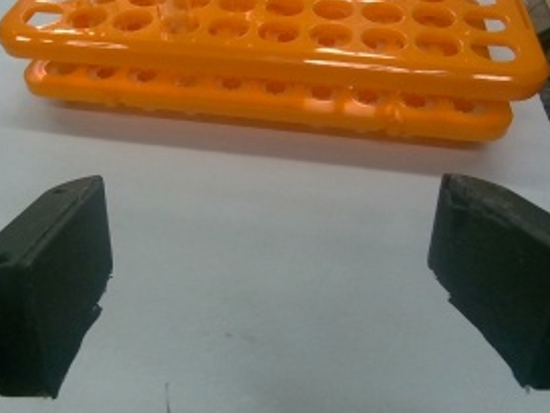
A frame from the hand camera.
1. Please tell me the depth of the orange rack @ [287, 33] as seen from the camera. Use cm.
19.8
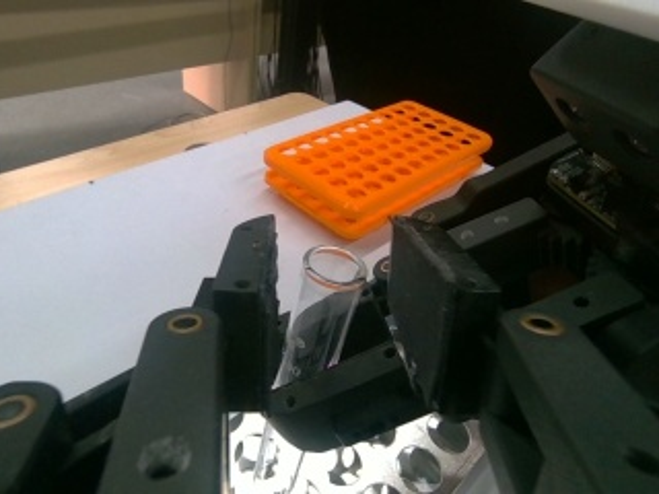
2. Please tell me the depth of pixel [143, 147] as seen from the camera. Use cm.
53.0
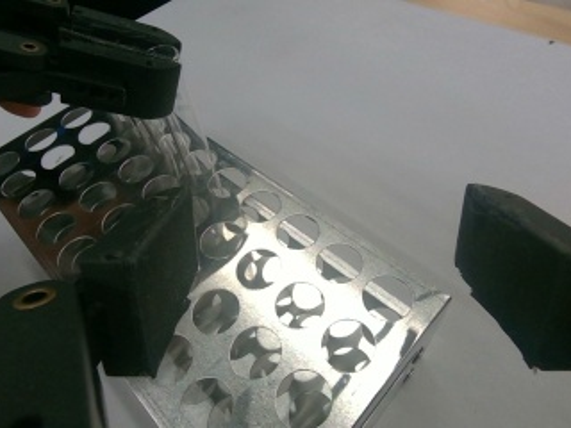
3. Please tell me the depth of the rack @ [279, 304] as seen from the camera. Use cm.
14.7
